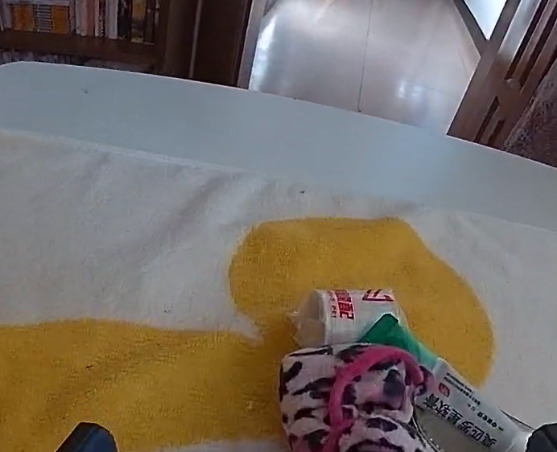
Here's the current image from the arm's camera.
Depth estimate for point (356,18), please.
2.882 metres
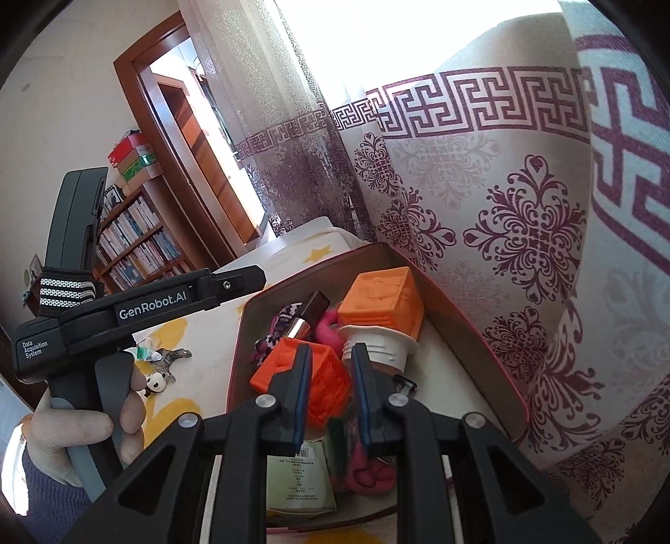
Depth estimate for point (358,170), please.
0.510 metres
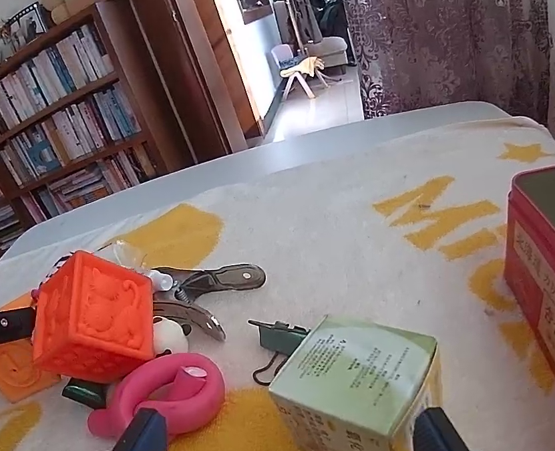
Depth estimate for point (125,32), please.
1.260 metres
